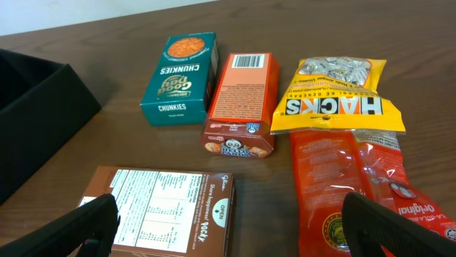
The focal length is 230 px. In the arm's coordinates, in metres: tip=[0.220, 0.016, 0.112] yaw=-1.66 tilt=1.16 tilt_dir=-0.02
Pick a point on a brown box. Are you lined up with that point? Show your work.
Brown box: pixel (236, 135)
Going straight down, the gripper lands: below the image
Error right in the image ≈ -0.003 m
Error up in the image ≈ 0.111 m
Image right, in the arm's axes = (cos(yaw), sin(yaw)) = (cos(-1.66), sin(-1.66)) = (-0.089, -0.996)
Image up, in the arm's axes = (-sin(yaw), cos(yaw)) = (0.996, -0.089)
Move = error right × image right + error up × image up = -0.003 × (-0.089, -0.996) + 0.111 × (0.996, -0.089) = (0.111, -0.007) m
New position = tip + move = (0.220, 0.016) + (0.111, -0.007) = (0.331, 0.009) m
Distance to move = √(0.111² + (-0.007)²) = 0.111 m
Lined up (within 0.02 m)? 0.111 ≥ 0.02, so no
